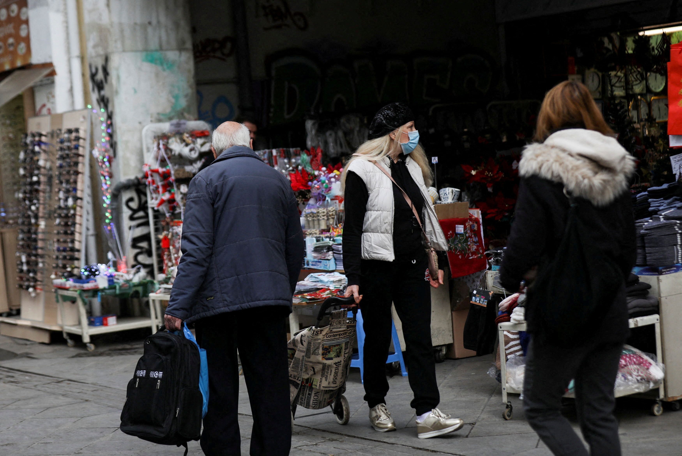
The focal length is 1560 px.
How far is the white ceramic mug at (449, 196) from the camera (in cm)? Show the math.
Edge pixels: (438, 194), (460, 194)
Physical size ≈ 17.2 cm
Size in pixels = 460 − 438 = 22 px
Depth = focal length × physical size ÷ size in pixels = 1560 × 17.2 ÷ 22 = 1219.6 cm
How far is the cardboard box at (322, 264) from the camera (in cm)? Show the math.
Edge pixels: (305, 264), (335, 264)
Physical size ≈ 25.3 cm
Size in pixels = 335 − 305 = 30 px
Depth = focal length × physical size ÷ size in pixels = 1560 × 25.3 ÷ 30 = 1315.6 cm
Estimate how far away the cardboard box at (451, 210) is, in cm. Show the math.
Edge pixels: (435, 211), (468, 208)
Physical size ≈ 26.5 cm
Size in pixels = √((468 − 435)² + (211 − 208)²) = 33 px
Depth = focal length × physical size ÷ size in pixels = 1560 × 26.5 ÷ 33 = 1252.7 cm
